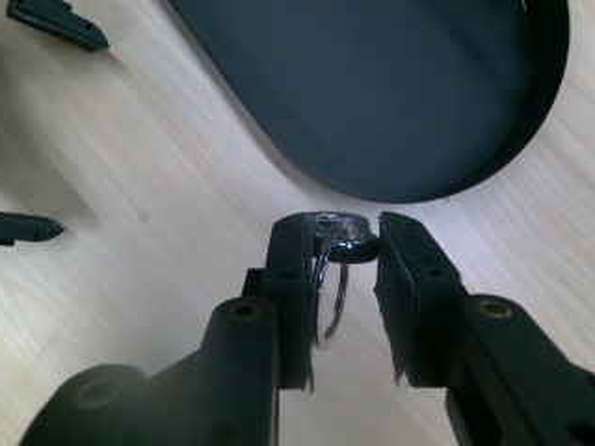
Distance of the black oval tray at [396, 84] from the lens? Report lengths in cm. Around 21.1 centimetres
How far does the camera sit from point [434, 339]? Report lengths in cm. Around 7.7 centimetres
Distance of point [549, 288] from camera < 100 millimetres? No
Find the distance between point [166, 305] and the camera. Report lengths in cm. Around 22.0 centimetres
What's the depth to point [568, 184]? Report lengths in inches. Around 8.4 inches
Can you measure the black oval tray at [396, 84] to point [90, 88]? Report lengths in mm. Around 162 millimetres
